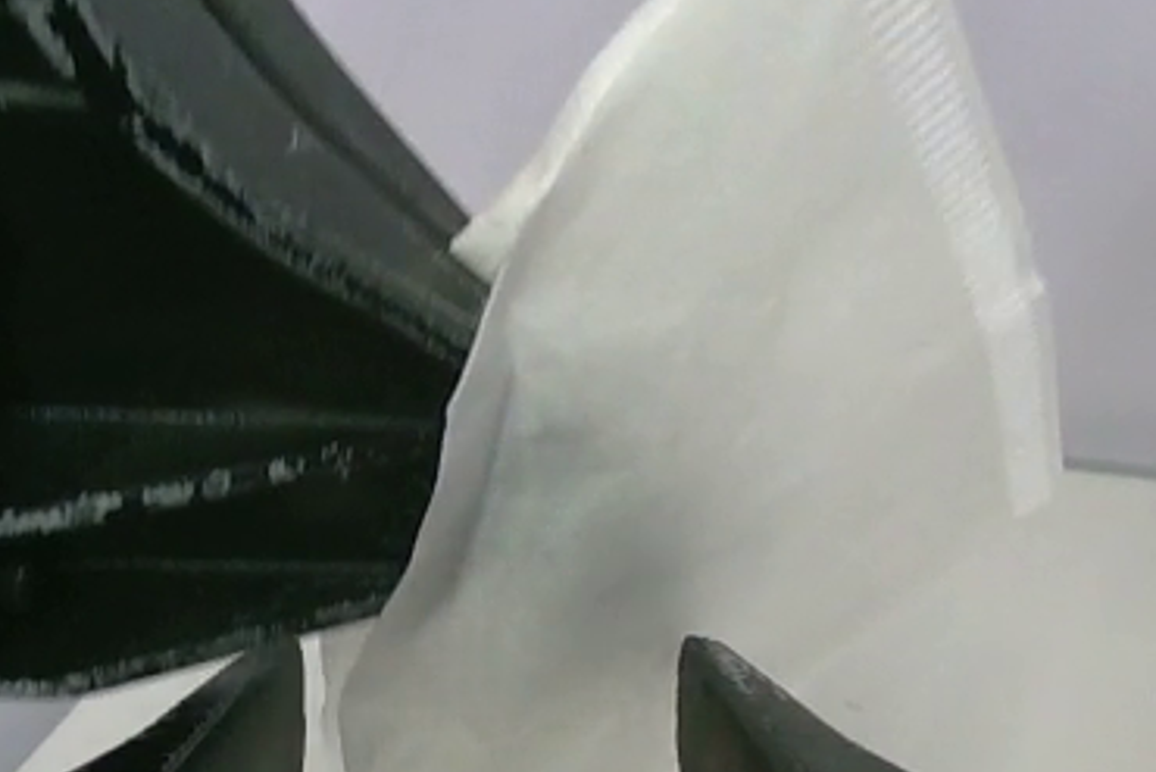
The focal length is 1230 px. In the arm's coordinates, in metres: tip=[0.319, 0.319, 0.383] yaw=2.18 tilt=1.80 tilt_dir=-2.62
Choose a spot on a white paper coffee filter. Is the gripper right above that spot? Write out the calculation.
White paper coffee filter: pixel (754, 398)
Spot straight below the gripper: (485, 670)
Error right in the picture ≈ 0.039 m
Error up in the picture ≈ 0.002 m
Picture right, in the arm's axes = (cos(yaw), sin(yaw)) = (cos(2.18), sin(2.18)) = (-0.572, 0.820)
Picture up, in the arm's axes = (-sin(yaw), cos(yaw)) = (-0.820, -0.572)
Move = error right × picture right + error up × picture up = 0.039 × (-0.572, 0.820) + 0.002 × (-0.820, -0.572) = (-0.024, 0.031) m
Target = tip + move = (0.319, 0.319) + (-0.024, 0.031) = (0.295, 0.350) m
Length of the move = √((-0.024)² + 0.031²) = 0.039 m
Lined up (within 0.02 m)? 0.039 ≥ 0.02, so no
